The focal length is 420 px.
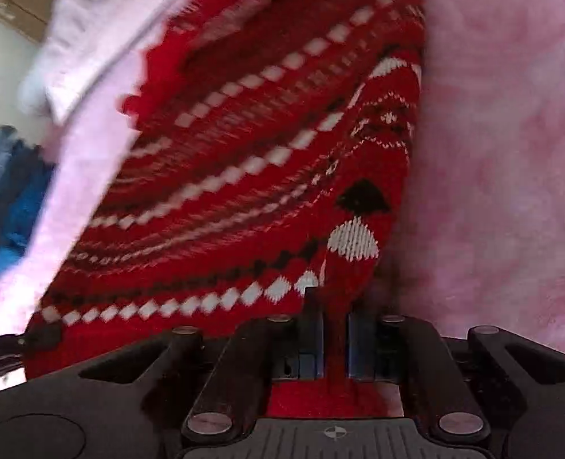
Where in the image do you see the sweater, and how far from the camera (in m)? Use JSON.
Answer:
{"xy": [251, 145], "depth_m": 0.315}

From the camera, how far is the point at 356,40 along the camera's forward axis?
28.2cm

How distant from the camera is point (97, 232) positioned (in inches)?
15.81

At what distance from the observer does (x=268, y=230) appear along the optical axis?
25.5cm

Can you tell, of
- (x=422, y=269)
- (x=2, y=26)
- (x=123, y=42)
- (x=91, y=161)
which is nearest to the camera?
(x=422, y=269)

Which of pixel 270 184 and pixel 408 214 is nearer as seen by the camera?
pixel 408 214

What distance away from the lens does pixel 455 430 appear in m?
0.057

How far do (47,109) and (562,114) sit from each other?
1.322 m

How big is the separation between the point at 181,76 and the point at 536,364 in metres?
0.462

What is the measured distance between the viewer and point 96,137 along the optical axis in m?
0.675

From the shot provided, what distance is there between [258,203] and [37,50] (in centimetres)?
229.5

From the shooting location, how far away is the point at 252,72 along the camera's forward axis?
0.360 meters

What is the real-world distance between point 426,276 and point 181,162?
253mm

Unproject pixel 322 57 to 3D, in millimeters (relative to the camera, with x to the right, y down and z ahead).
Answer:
(28, -126, 302)

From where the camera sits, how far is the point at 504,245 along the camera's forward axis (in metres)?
0.171

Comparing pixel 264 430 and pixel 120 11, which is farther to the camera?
pixel 120 11

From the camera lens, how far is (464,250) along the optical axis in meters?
0.183

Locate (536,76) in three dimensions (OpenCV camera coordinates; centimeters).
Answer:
(12.8, -7.7, 18.4)
